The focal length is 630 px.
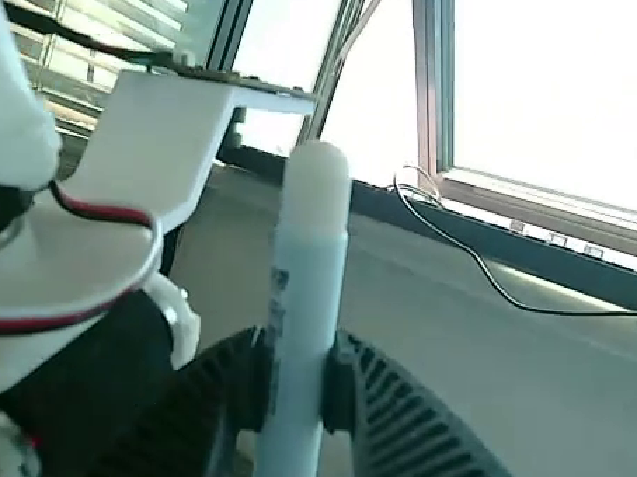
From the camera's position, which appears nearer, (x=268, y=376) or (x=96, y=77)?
(x=268, y=376)

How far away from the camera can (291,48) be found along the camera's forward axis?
2.396 feet

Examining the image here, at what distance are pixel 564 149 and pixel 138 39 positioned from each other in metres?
0.539

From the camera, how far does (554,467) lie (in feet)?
1.439

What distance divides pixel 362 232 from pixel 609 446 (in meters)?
0.235

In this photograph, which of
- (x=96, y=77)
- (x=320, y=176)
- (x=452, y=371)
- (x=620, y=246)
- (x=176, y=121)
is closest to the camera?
(x=320, y=176)

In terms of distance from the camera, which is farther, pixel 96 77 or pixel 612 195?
pixel 612 195

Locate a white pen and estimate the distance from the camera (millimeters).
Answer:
(302, 268), 110 millimeters

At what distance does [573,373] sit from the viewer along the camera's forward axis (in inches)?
17.10

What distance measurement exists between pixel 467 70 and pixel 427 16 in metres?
0.098

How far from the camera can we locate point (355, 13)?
76.6 cm

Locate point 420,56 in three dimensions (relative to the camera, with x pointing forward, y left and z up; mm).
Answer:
(851, -138, 247)

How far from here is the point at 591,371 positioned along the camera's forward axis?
0.426 meters

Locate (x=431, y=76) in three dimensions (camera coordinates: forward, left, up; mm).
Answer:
(859, -155, 222)

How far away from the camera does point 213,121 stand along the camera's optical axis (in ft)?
0.431

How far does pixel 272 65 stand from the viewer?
72.3 centimetres

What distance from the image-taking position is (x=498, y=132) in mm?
872

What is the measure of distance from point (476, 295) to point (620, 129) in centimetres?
44.0
